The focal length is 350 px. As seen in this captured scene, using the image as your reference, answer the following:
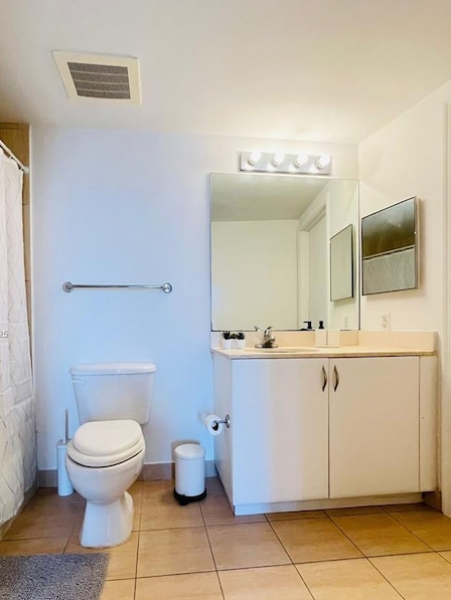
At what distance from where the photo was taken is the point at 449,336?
5.94 ft

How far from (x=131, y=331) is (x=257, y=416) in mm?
937

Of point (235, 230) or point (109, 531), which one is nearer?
point (109, 531)

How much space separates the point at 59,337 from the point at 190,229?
105cm

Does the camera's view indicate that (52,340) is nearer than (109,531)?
No

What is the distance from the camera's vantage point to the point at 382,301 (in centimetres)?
228

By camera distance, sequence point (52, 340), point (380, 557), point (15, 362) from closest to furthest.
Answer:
1. point (380, 557)
2. point (15, 362)
3. point (52, 340)

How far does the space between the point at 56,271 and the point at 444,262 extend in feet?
6.90

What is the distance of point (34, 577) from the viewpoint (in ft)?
3.92

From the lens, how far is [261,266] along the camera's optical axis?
234 cm

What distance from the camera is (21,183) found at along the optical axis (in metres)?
1.97

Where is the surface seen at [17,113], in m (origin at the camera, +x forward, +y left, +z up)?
(1.98, 1.16, 1.02)

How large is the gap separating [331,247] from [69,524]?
2261 millimetres

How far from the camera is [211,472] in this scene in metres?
2.18

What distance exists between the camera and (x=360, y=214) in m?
2.51

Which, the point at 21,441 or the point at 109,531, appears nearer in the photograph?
the point at 109,531

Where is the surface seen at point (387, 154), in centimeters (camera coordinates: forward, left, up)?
(230, -95, 85)

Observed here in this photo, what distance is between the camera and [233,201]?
2.34 m

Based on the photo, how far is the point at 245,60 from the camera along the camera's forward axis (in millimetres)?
1669

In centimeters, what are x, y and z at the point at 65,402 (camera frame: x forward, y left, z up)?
(202, 97, -63)

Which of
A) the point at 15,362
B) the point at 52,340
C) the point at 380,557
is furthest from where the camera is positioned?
the point at 52,340

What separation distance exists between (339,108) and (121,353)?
6.10ft

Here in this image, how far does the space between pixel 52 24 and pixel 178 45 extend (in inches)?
19.2
